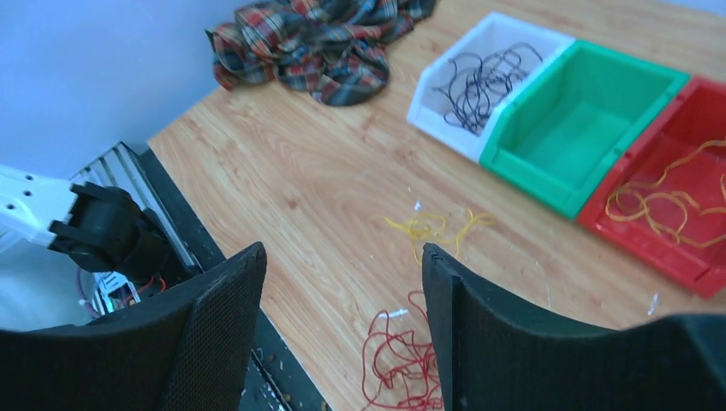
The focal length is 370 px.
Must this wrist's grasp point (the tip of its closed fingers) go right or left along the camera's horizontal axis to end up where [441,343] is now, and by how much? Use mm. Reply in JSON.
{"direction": "right", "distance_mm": 31}

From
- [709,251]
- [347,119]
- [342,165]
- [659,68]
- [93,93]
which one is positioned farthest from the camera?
[93,93]

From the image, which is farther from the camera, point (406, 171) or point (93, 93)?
point (93, 93)

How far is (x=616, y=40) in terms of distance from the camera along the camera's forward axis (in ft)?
1.694

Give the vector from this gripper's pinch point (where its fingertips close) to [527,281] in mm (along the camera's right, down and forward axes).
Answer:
(182, 62, 235)

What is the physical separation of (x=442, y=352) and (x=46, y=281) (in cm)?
68.2

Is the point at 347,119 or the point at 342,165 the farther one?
the point at 347,119

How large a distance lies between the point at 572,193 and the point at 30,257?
79.4 centimetres

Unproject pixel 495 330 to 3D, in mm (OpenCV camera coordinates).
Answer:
(26, 24, 70)

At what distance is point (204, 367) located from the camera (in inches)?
3.48

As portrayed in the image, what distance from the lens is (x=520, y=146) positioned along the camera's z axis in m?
0.465

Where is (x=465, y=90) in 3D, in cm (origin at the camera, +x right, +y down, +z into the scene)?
(14.8, -15.8, 51.2)

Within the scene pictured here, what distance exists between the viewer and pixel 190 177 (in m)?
0.599

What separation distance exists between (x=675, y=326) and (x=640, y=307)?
40.0 centimetres

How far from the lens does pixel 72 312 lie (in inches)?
20.33

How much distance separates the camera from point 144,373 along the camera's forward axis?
6.3 centimetres

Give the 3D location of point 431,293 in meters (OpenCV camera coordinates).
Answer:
(0.025, 0.031, 0.129)

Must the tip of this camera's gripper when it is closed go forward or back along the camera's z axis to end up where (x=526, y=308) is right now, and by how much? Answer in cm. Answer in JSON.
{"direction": "back", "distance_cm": 6.8}

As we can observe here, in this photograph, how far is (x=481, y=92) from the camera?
519 mm

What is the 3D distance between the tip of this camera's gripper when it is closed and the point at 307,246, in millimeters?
334

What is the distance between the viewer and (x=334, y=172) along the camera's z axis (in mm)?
527

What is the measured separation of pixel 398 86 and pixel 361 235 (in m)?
0.262

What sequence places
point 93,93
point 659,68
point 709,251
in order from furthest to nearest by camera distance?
point 93,93 → point 659,68 → point 709,251

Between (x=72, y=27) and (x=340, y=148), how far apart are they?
0.455 m

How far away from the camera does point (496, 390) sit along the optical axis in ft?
0.227
